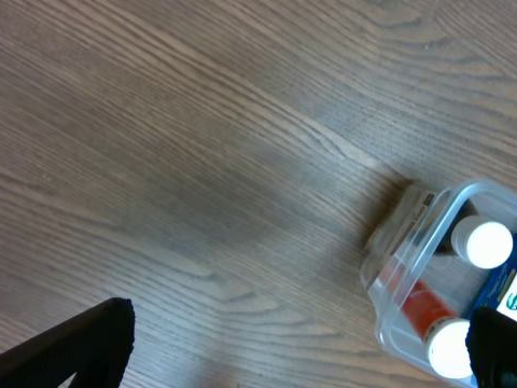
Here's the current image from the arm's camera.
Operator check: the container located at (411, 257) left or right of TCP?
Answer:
right
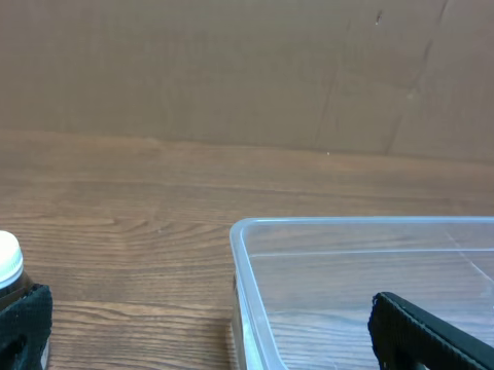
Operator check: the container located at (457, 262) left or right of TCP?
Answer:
right
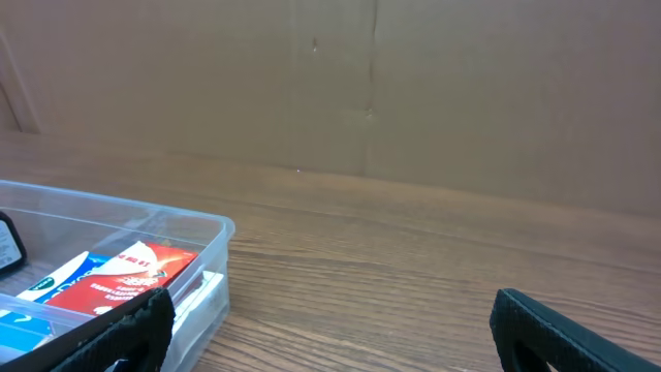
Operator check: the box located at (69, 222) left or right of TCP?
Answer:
left
